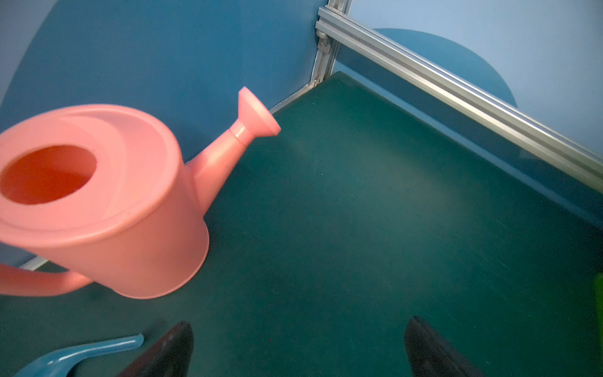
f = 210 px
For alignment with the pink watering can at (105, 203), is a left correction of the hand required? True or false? True.
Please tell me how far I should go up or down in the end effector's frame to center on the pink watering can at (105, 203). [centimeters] up by 4.0
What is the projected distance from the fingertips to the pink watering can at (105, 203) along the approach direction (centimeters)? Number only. 3.6
